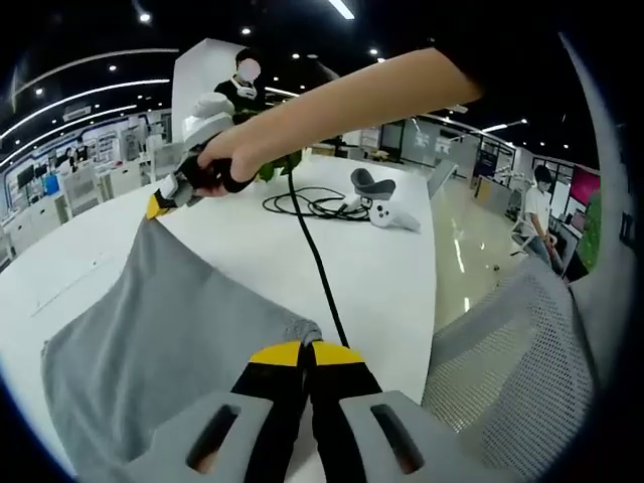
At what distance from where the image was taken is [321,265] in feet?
1.189

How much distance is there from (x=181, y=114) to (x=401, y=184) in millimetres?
3538

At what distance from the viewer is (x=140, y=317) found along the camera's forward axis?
0.189 meters

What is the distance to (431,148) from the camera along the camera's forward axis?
201.50 inches

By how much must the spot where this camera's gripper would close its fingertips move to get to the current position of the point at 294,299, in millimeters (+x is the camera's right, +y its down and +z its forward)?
(-25, 25, 165)

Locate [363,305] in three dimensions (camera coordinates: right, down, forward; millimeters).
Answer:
(70, 85, 289)

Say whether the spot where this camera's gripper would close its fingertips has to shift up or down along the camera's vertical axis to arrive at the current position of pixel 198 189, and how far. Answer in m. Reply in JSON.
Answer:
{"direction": "up", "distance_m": 0.122}

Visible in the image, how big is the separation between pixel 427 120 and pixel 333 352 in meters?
6.943

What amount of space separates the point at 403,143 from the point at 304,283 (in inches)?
257.62

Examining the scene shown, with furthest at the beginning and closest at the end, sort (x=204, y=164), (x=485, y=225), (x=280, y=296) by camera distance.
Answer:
(x=485, y=225)
(x=280, y=296)
(x=204, y=164)

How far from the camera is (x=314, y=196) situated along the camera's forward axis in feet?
2.233

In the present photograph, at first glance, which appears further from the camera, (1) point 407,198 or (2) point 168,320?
(1) point 407,198

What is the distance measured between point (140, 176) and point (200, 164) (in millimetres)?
2624

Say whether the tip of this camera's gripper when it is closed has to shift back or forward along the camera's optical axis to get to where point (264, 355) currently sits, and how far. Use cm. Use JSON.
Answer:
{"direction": "back", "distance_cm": 3.6}

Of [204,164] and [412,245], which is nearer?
[204,164]

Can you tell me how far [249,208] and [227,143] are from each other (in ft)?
1.205

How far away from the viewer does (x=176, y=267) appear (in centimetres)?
21.2

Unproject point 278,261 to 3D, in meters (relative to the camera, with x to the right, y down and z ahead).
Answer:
(-0.063, 0.028, 0.365)

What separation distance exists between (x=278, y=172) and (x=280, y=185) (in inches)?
2.94

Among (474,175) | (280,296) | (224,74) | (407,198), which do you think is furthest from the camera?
(474,175)

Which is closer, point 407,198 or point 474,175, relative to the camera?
point 407,198

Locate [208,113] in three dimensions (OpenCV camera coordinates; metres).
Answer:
(-0.131, -0.164, 0.204)

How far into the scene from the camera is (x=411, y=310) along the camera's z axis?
282 millimetres

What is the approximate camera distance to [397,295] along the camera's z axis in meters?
0.310

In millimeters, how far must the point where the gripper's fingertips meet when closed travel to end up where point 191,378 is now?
146

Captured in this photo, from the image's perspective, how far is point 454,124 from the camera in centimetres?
449.9

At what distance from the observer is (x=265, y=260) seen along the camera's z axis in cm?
36.4
